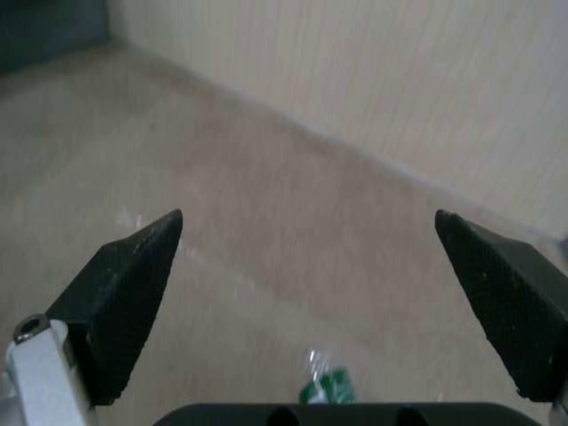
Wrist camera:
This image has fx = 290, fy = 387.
Is the camera more than 800 millimeters away from pixel (x=499, y=195)?

no

What's the 3D distance pixel (x=462, y=115) to pixel (x=331, y=44)? Roughly is fine.

approximately 278 millimeters

Between pixel (x=527, y=162) and pixel (x=504, y=142), what's the distance? Roughly is fine.

approximately 50 millimeters

